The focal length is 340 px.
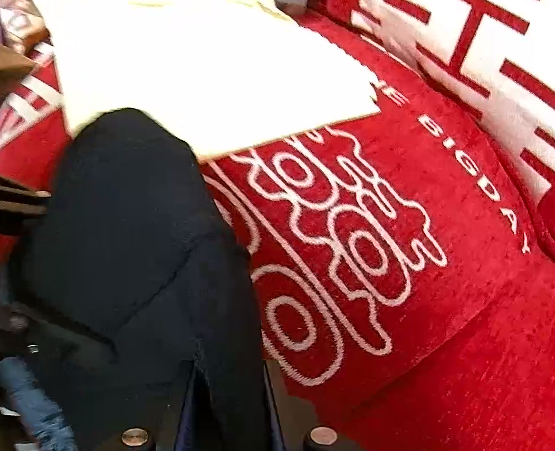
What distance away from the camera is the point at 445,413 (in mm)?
184

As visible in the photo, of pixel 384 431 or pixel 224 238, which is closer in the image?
pixel 224 238

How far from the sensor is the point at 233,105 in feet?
0.93

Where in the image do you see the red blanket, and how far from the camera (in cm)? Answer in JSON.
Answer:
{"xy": [487, 296], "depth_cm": 26.0}

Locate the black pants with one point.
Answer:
[146, 240]

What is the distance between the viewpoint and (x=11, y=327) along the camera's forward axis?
10.3 cm

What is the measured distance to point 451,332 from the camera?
9.03 inches

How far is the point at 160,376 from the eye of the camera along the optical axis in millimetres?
133

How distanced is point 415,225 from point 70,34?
0.43 metres

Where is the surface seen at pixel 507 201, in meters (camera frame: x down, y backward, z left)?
(-0.039, -0.326, -0.259)

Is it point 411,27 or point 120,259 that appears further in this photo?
point 411,27

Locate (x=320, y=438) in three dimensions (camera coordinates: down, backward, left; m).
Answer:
(0.052, -0.073, -0.012)

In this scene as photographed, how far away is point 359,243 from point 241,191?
0.291 feet

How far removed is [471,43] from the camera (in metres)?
0.31

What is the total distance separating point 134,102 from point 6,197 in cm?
14.7

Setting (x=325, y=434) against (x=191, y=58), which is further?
(x=191, y=58)

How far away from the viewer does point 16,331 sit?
4.10 inches

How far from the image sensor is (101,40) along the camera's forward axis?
1.050 feet

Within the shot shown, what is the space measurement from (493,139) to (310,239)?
0.989 feet
